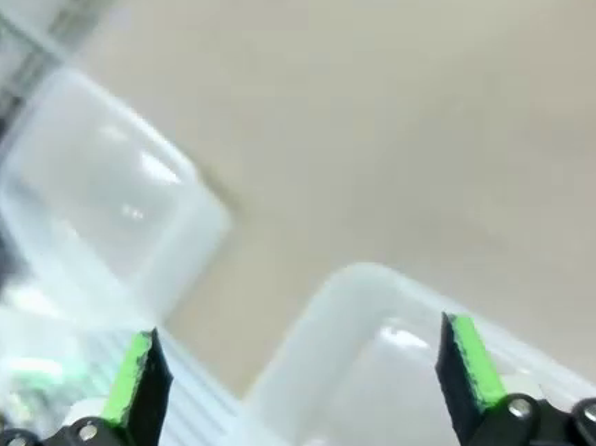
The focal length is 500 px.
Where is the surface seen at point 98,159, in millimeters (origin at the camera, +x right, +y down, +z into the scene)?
(-278, -89, 661)

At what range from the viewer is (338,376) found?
1.463 ft

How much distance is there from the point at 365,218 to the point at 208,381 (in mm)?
231

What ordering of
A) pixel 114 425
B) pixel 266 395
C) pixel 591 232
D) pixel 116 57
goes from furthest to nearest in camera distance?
pixel 116 57 → pixel 266 395 → pixel 591 232 → pixel 114 425

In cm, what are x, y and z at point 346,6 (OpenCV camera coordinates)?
(6.2, -27.2, 58.9)

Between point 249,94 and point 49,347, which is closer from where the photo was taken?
point 249,94

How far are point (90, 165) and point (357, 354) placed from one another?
17.98 inches

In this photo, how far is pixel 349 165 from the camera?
513mm

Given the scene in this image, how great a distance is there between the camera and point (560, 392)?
1.199 feet

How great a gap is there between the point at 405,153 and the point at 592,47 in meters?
0.244

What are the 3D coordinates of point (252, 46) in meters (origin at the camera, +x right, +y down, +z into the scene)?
(-0.058, -0.229, 0.621)

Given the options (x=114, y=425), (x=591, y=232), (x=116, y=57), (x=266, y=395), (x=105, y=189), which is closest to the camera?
(x=114, y=425)

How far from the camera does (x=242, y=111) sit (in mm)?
590

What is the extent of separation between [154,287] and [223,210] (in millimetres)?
115

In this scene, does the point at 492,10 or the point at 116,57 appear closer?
the point at 492,10

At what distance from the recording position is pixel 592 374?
36.0 centimetres

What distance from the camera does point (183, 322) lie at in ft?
1.722

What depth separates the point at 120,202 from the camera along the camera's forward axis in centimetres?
61.7

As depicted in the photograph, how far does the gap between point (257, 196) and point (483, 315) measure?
0.265m

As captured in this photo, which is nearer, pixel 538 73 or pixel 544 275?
pixel 544 275

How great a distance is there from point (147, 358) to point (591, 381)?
1.254ft

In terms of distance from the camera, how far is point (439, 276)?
44.1cm

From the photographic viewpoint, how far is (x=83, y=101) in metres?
0.724
